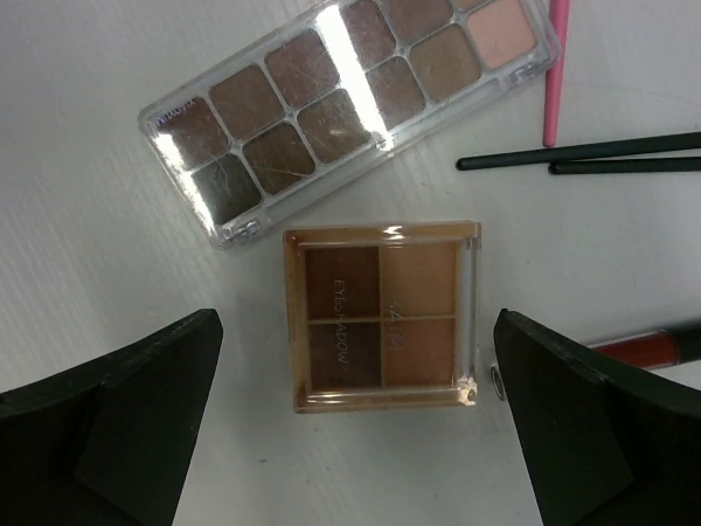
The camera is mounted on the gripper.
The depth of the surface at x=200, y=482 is 7.1 inches.
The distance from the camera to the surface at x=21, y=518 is 2.7 inches.
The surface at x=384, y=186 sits 6.3 inches from the camera.
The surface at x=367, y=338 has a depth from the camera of 6.5 inches.
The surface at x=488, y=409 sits 7.0 inches from the camera.
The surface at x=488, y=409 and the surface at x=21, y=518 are 6.0 inches apart.
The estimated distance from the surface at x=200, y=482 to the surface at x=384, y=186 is 5.3 inches.
